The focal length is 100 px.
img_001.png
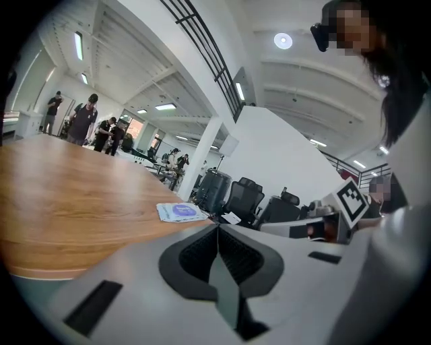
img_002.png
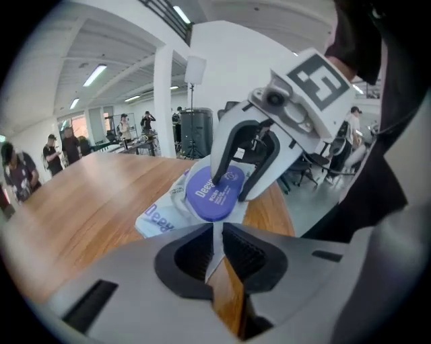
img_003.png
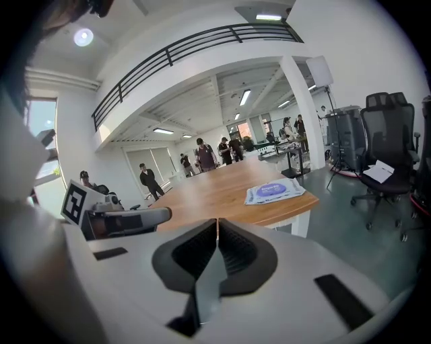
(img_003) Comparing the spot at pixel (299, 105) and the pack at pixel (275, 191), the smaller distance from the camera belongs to the pack at pixel (275, 191).
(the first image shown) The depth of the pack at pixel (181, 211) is 1.3 feet.
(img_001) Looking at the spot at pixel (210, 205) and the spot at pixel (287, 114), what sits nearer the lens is the spot at pixel (210, 205).
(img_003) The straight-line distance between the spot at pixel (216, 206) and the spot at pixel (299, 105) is 8.0 feet.
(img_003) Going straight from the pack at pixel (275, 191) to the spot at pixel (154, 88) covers 8.1 feet.
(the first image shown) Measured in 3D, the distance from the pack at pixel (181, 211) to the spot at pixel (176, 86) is 10.1 feet.
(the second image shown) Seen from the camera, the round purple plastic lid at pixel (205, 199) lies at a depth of 0.4 feet.
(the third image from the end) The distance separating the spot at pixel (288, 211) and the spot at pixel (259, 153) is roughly 5.9 feet.
